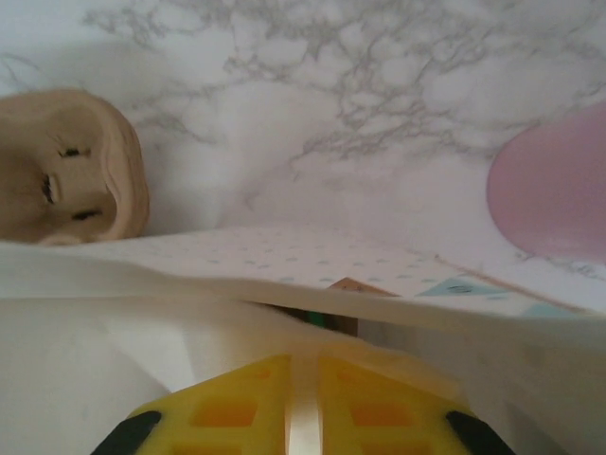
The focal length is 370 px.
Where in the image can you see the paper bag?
(284,270)

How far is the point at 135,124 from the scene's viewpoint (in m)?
0.292

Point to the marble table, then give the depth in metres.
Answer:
[379, 123], 0.294 metres

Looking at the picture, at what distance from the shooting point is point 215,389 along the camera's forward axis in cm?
7.2

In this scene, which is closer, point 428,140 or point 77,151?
point 77,151

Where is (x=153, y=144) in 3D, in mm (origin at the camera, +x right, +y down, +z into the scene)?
(-117, -68, 292)

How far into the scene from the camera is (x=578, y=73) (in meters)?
0.294

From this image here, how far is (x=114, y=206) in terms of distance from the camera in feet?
0.844

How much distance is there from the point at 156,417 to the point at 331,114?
0.873 feet

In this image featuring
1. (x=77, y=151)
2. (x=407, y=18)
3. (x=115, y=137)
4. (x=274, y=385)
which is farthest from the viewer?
(x=407, y=18)

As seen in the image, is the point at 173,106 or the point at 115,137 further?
the point at 173,106

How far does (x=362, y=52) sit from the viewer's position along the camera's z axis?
292 mm

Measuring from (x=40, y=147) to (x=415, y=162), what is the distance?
271mm

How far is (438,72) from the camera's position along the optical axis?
29.3 centimetres

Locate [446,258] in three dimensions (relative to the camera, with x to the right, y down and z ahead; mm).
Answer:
(115, 22, 297)

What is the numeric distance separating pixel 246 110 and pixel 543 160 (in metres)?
0.212

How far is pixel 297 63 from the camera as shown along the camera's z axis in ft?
0.957

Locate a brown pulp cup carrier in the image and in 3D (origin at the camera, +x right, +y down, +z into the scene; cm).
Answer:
(66,166), at (-16.8, -4.6, 26.3)

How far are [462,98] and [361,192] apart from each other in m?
0.110

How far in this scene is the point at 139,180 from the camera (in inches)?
9.23
